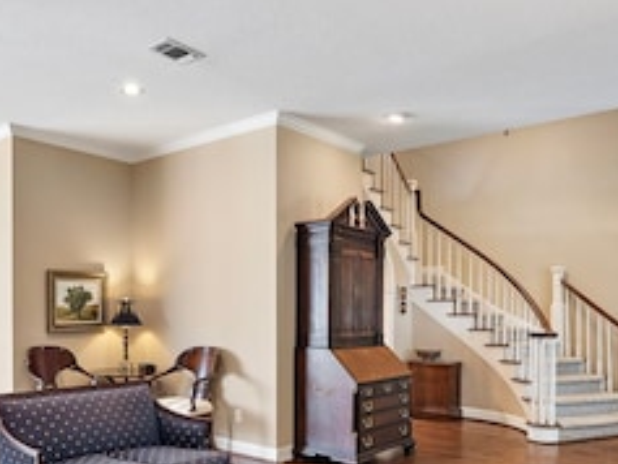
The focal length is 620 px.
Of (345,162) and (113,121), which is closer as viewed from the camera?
(113,121)

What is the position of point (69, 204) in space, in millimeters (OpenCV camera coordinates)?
(-2342, -246, 5705)

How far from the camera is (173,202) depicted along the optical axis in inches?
237

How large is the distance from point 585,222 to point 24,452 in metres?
7.18

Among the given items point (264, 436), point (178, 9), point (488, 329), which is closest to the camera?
point (178, 9)

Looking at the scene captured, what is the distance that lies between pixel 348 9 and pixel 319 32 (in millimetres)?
320

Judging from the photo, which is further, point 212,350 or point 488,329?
point 488,329

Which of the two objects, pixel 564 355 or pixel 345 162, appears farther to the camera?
pixel 564 355

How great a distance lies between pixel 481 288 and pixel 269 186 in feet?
11.8

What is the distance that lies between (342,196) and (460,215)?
319 centimetres

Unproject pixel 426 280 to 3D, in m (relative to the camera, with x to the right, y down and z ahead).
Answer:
(1.31, 0.66, 8.00)

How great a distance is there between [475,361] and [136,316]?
13.9 ft

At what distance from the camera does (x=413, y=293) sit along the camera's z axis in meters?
7.93

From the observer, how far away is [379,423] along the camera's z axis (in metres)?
5.16

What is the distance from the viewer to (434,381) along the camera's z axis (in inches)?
307

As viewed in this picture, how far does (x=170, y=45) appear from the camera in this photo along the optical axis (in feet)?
12.9

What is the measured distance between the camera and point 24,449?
2.62 meters

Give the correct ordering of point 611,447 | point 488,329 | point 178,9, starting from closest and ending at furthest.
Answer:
point 178,9 → point 611,447 → point 488,329

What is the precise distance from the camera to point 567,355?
7.68 m

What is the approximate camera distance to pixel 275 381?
5.12m

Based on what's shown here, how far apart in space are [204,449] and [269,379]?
5.63ft

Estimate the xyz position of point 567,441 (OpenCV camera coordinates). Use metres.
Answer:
(2.40, 2.10, 6.40)

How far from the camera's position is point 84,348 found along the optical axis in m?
5.67
